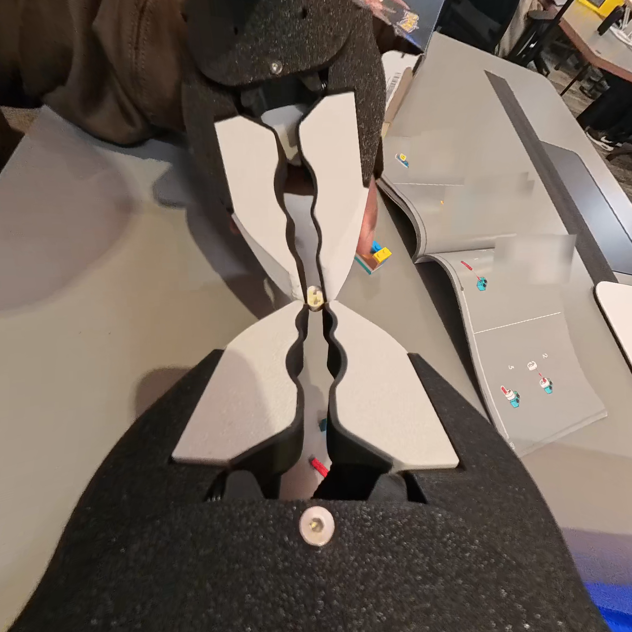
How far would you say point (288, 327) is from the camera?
107 mm

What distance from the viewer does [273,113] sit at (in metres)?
0.150

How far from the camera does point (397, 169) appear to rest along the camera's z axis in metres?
0.327

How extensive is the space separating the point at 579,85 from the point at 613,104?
135.6 centimetres

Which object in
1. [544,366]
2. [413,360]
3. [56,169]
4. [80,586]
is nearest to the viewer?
[80,586]

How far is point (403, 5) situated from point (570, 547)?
21.86 inches

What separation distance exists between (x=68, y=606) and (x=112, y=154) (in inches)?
11.29

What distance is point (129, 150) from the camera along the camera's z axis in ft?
0.793

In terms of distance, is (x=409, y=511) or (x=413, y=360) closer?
(x=409, y=511)

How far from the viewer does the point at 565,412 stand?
0.243 meters

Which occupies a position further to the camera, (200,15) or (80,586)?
(200,15)

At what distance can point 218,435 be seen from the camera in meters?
0.068

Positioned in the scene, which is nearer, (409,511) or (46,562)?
(409,511)

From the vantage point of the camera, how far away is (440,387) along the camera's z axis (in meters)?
0.083

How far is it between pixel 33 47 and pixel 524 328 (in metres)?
0.428

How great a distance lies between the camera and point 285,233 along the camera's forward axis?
13.8 cm

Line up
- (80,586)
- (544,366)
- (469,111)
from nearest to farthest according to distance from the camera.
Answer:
(80,586) → (544,366) → (469,111)

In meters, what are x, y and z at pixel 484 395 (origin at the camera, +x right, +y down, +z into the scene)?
(0.131, 0.063, 0.224)

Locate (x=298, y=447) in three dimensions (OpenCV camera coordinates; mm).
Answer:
(-4, 35, 75)

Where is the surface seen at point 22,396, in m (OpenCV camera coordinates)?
(-0.153, 0.043, 0.151)

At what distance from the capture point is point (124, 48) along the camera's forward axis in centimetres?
18.6

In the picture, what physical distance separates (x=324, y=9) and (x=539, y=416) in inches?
11.69

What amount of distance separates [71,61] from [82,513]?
0.290m
